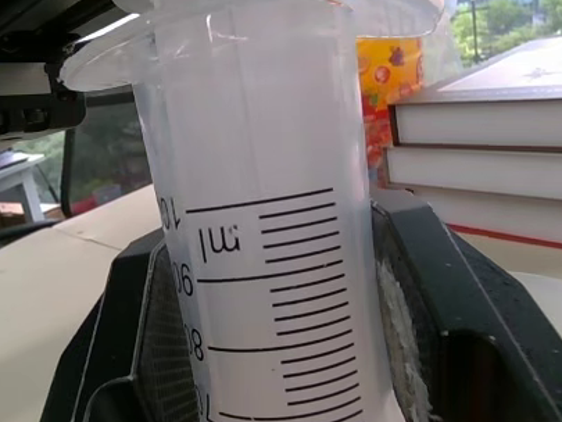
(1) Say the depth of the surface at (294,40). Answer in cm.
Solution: 7.7 centimetres
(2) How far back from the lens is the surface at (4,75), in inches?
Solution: 4.0 inches
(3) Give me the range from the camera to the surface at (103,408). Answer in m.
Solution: 0.060 metres
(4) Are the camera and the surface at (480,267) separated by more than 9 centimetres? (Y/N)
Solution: N
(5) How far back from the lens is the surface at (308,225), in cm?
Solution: 7.9 centimetres
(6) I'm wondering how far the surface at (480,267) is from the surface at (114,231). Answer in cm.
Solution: 56.5 centimetres
